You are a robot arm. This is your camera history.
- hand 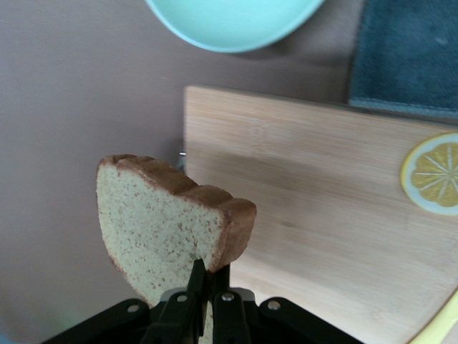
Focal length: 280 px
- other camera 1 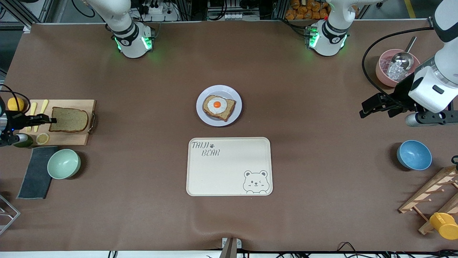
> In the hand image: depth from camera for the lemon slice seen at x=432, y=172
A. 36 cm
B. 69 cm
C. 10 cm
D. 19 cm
D. 19 cm
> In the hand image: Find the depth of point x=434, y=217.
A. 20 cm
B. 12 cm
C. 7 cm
A. 20 cm
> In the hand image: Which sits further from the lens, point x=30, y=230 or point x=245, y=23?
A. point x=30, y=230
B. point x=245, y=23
A. point x=30, y=230
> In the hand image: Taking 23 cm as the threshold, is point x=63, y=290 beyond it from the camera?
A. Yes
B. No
A. Yes
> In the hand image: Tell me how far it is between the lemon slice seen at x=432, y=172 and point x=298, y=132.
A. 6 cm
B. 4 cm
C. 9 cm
C. 9 cm
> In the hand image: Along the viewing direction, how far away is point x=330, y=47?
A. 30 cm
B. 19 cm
B. 19 cm
